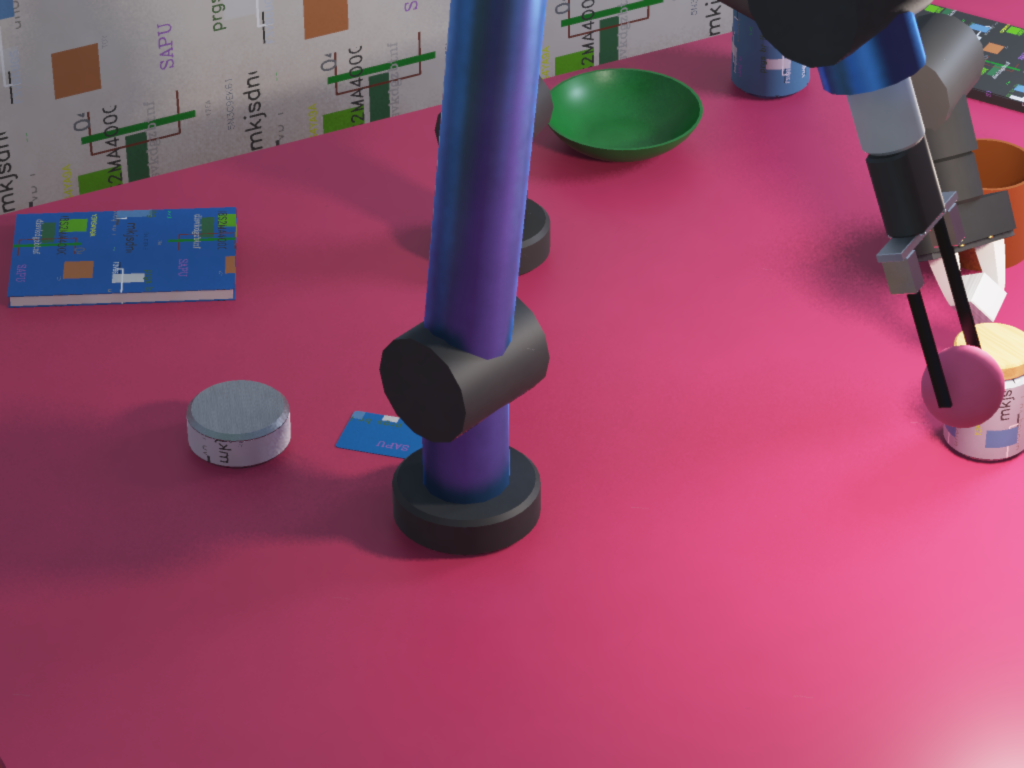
(1) How far is the can near <238, 424> away from the point at <116, 178>?
Solution: Somewhere around 2.6 ft.
(2) Estimate how far from the lens the ball near <966, 387> is.
Solution: It's 7.7 ft away.
(3) Estimate depth: the book near <123, 257>.
Solution: Approximately 10.2 ft.
(4) Depth of the can near <238, 424> from the viewer?
Solution: The can near <238, 424> sits about 9.4 ft away.
(5) Find the distance between the point at <829, 211> and the camera.
Solution: The point at <829, 211> sits about 10.5 ft away.
